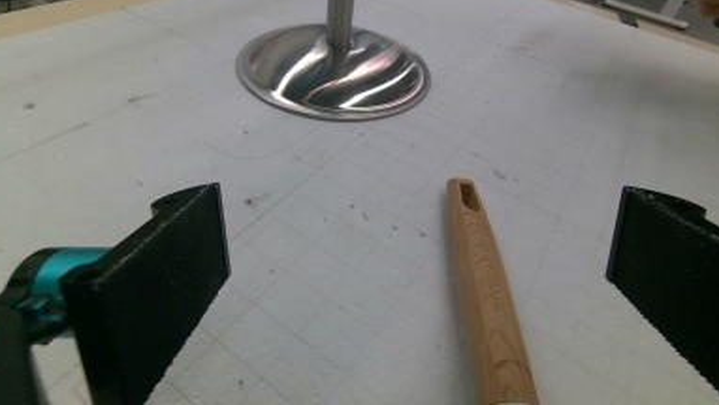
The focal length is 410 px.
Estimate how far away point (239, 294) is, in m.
0.170
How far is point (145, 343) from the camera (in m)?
0.063
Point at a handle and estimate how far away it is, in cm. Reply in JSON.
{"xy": [499, 358], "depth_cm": 14.5}
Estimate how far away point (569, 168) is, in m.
0.266
